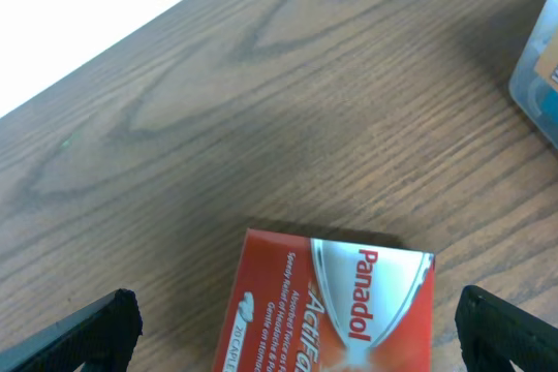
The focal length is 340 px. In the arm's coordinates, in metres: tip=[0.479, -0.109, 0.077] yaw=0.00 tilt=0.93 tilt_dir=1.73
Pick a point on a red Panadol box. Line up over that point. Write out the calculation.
Red Panadol box: at (330, 309)
Where the gripper would land: (312, 321)
Gap right in the picture ≈ 0.008 m
Gap up in the picture ≈ 0.004 m
Picture right, in the arm's axes = (cos(yaw), sin(yaw)) = (cos(0.00), sin(0.00)) = (1.000, 0.000)
Picture up, in the arm's axes = (-sin(yaw), cos(yaw)) = (0.000, 1.000)
Move = gap right * picture right + gap up * picture up = 0.008 * (1.000, 0.000) + 0.004 * (0.000, 1.000) = (0.008, 0.004) m
New position = tip + move = (0.479, -0.109) + (0.008, 0.004) = (0.487, -0.105) m
Distance to move = sqrt(0.008^2 + 0.004^2) = 0.009 m
Lined up before the move (within 0.02 m)? 0.009 < 0.02, so yes
